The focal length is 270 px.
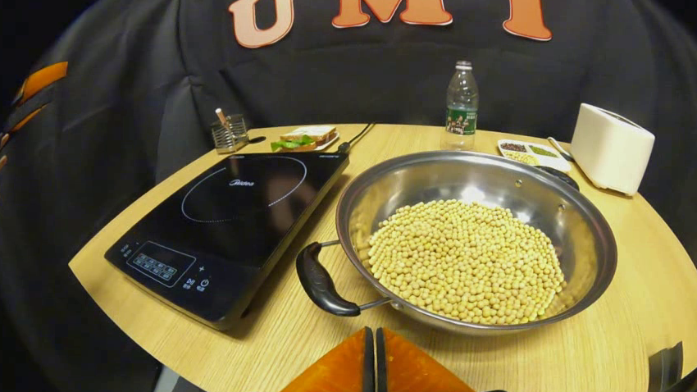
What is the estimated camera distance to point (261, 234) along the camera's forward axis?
0.259 metres

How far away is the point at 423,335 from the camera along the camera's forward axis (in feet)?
0.583

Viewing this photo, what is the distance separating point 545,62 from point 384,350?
0.893 metres

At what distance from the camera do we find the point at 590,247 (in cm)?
16.8

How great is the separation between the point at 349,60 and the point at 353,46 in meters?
0.055

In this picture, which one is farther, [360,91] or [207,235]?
[360,91]

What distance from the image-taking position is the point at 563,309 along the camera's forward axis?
0.133 meters

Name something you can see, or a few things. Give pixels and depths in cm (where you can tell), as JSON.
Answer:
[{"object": "glass holder", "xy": [229, 134]}, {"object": "water bottle", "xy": [462, 107]}, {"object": "steel pot", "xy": [587, 245], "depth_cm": 17.4}, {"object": "small divided dish", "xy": [532, 153], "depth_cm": 46.1}, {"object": "sandwich plate", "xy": [307, 137], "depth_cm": 56.5}, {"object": "white toaster", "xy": [612, 148]}]

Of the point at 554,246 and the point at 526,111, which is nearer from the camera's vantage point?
the point at 554,246

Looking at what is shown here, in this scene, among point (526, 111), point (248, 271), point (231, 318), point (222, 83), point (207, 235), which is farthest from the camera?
point (222, 83)

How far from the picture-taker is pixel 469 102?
1.374ft

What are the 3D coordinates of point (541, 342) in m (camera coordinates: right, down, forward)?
(0.162, 0.137, 0.142)

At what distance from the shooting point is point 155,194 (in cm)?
50.9

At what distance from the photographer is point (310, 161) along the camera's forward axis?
0.410 metres

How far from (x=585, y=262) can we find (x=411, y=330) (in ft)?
0.605

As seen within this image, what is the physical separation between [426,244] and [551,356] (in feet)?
0.598

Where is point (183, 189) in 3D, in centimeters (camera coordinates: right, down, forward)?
(-29.0, -2.1, 39.3)

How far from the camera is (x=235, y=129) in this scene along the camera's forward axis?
2.211 ft
